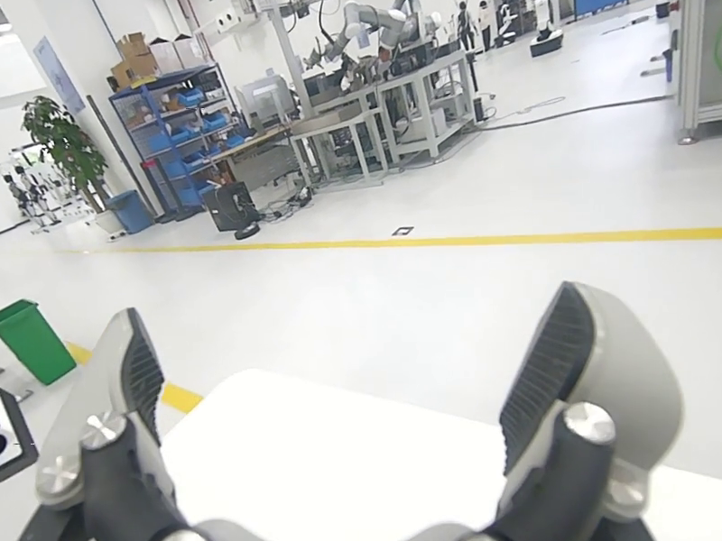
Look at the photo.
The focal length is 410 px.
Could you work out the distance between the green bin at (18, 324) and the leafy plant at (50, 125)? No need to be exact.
3.6m
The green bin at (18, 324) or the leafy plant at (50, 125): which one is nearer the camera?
The green bin
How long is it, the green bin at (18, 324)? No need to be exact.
0.5m
